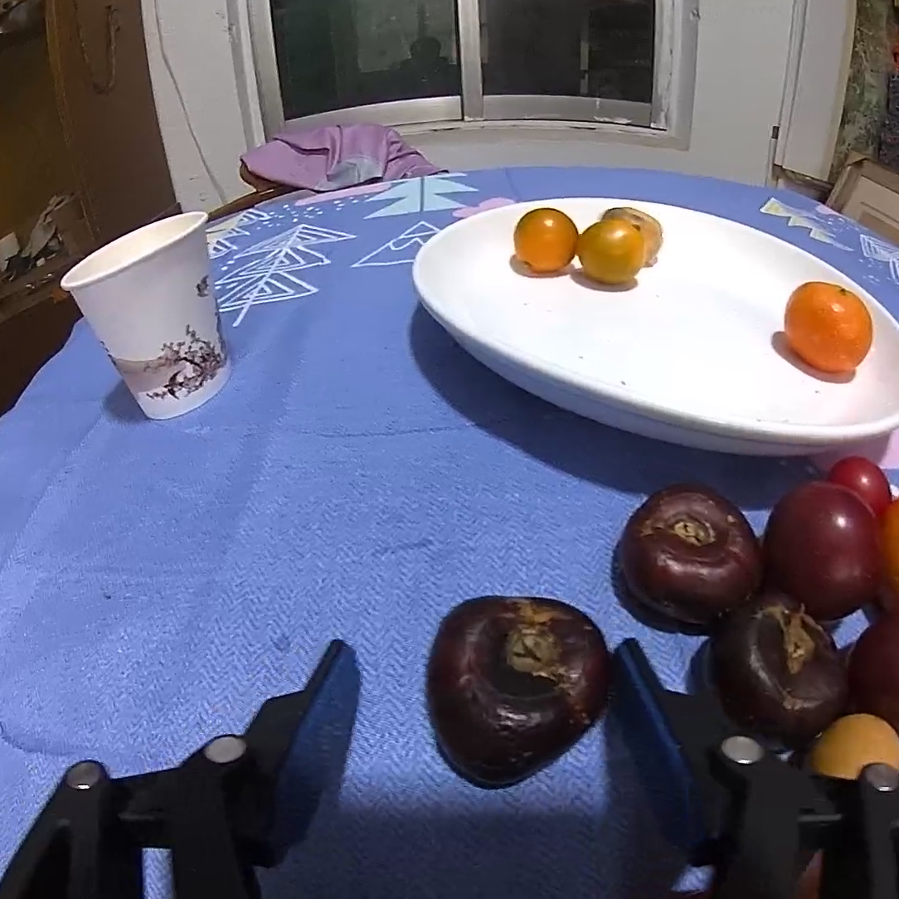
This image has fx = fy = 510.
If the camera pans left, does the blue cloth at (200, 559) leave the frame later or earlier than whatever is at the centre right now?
later
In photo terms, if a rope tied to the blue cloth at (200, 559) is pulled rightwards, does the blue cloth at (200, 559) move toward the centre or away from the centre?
toward the centre
